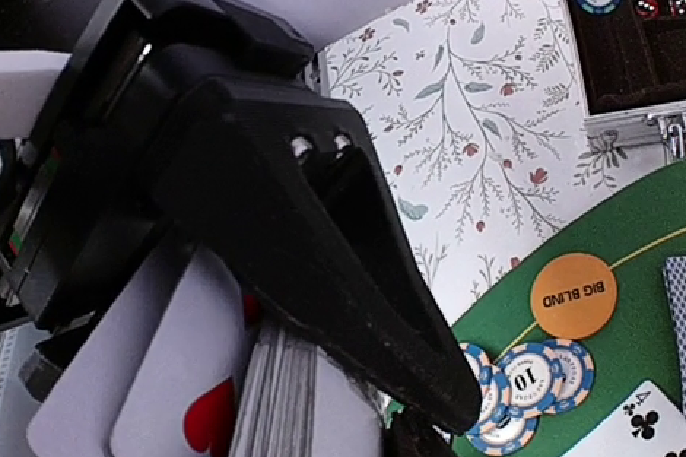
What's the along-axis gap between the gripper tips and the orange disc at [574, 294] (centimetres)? 11.9 cm
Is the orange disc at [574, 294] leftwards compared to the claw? no
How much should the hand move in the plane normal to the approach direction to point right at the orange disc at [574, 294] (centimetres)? 14.8 cm right; 6.8 cm down
